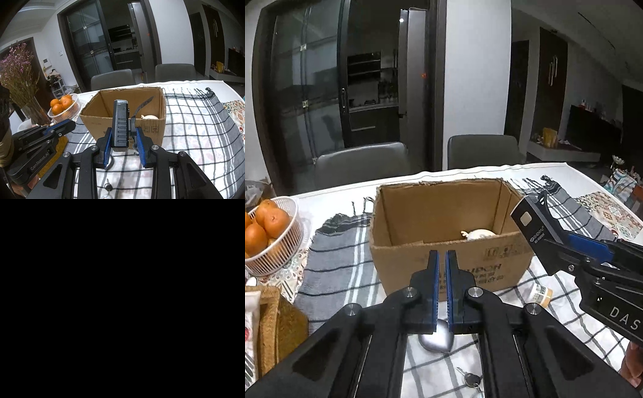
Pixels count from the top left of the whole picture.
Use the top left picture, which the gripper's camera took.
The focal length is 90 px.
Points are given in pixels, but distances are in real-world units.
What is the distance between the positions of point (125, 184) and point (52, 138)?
232 mm

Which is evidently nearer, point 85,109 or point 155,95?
point 85,109

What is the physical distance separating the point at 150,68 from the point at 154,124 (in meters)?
1.593

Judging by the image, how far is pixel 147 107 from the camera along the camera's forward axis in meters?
0.342

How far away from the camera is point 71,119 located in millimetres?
507

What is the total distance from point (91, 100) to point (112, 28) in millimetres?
3501

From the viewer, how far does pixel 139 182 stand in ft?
0.638

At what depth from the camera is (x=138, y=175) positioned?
0.702 feet

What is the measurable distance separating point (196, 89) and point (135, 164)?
1.825ft

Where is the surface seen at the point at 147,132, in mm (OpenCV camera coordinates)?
(55, 62, 206)

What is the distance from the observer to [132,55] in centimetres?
293.0

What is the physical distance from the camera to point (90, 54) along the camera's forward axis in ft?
4.621

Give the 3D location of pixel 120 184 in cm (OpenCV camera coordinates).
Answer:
(-0.9, 22.5, 19.9)

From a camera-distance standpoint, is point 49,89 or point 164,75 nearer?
point 164,75

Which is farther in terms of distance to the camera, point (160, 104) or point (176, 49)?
point (176, 49)

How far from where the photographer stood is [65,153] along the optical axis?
0.062 metres

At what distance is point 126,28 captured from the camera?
2470 millimetres
